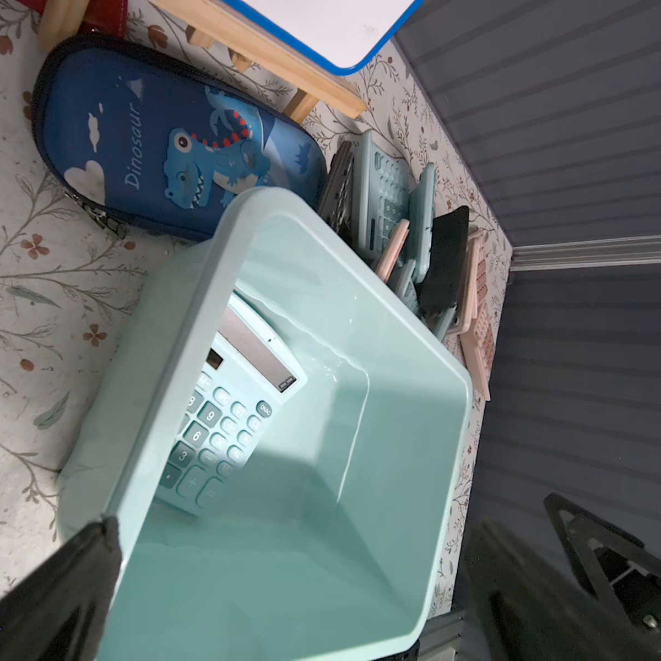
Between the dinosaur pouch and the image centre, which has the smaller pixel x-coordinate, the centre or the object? the object
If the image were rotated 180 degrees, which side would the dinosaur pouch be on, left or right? right
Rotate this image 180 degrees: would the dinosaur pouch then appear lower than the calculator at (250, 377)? yes
